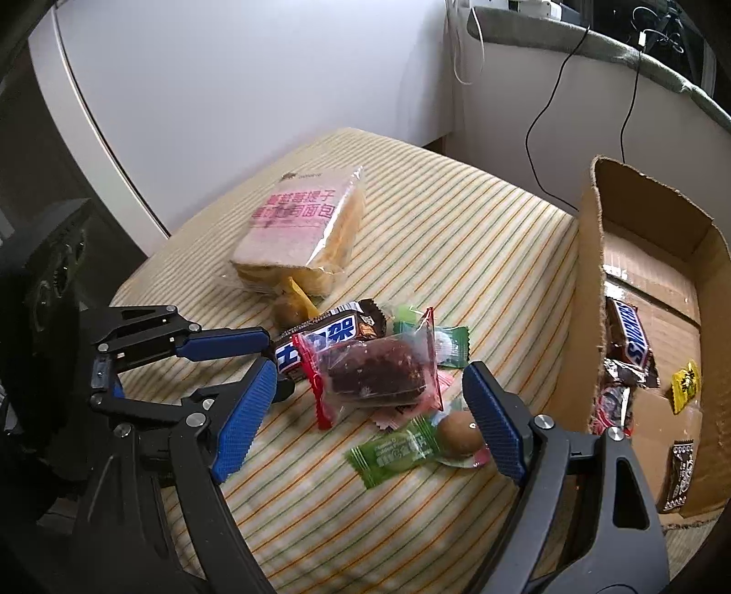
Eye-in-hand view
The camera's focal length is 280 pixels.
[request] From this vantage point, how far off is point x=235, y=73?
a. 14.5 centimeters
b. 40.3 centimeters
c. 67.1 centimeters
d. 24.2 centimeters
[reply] d
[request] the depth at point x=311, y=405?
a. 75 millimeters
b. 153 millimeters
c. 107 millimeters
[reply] b
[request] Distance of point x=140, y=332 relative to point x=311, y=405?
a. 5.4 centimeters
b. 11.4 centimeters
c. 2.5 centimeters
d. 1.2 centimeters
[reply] b
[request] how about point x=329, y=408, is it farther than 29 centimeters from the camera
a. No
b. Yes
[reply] a
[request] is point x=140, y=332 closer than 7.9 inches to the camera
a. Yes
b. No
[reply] a
